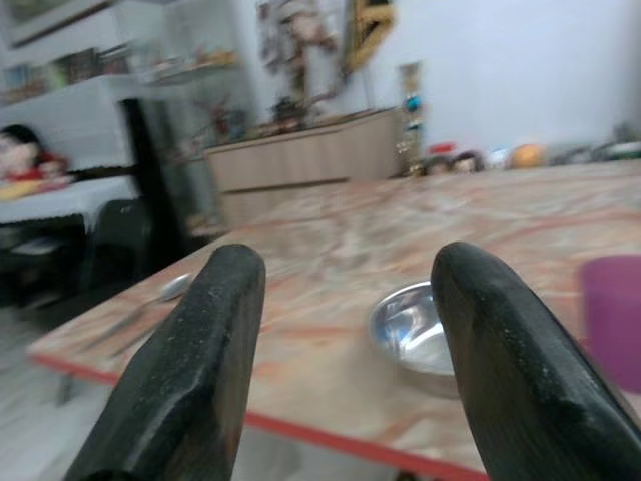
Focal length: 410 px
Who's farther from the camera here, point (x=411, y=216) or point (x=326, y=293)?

point (x=411, y=216)

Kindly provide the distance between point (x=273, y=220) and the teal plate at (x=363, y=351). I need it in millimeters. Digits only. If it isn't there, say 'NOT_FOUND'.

NOT_FOUND

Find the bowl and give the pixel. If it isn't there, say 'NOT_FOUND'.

(x=416, y=334)

